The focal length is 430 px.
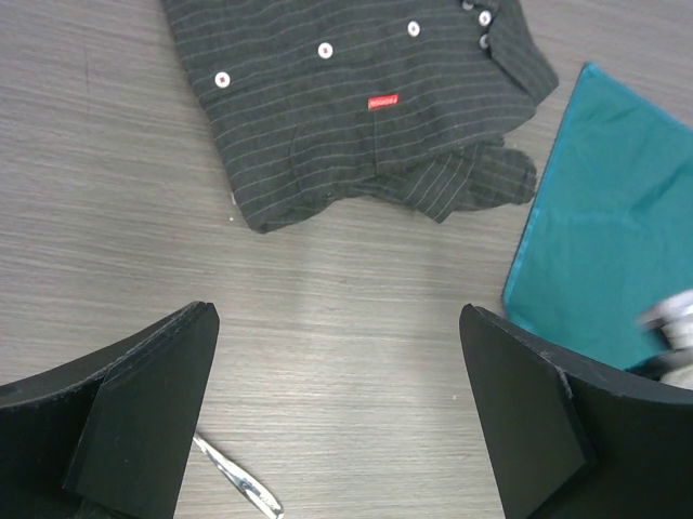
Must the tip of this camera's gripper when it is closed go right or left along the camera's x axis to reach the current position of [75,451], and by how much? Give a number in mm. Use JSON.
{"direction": "left", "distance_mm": 43}

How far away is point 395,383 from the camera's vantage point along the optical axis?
39.2cm

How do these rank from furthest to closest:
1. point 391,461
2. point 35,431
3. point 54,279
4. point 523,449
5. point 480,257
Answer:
point 480,257
point 391,461
point 54,279
point 523,449
point 35,431

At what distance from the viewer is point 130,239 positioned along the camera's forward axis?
0.344m

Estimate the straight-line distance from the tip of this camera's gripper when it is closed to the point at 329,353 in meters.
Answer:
0.238

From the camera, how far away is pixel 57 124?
1.106ft

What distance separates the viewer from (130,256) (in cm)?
34.3

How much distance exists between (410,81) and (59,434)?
13.62 inches

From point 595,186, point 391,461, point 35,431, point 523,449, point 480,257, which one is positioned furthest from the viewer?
point 595,186

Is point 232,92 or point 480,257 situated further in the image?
point 480,257

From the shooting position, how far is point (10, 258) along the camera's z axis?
322 mm

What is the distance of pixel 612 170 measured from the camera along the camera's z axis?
475mm

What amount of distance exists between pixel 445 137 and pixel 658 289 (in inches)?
13.05

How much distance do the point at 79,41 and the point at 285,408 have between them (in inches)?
13.79

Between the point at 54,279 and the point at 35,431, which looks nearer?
the point at 35,431

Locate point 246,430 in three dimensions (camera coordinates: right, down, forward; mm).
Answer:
(-85, 142, 355)

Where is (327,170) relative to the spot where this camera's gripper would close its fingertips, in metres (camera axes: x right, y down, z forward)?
(-0.012, -0.091, 0.188)

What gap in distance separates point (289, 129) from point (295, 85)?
0.035 m

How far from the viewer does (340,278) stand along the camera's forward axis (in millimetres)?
386

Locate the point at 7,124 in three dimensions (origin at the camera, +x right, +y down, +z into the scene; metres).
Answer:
(-0.266, -0.107, 0.328)

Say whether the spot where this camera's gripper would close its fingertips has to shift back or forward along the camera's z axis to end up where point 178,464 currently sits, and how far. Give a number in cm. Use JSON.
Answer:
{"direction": "back", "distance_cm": 3.3}

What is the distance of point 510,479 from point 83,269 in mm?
341

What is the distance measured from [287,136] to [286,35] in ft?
0.272

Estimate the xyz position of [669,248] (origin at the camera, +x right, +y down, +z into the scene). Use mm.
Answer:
(373, -16, 486)

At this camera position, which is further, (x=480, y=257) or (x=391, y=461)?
(x=480, y=257)

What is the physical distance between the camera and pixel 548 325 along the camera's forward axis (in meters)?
0.438

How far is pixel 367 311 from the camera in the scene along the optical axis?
0.390 m
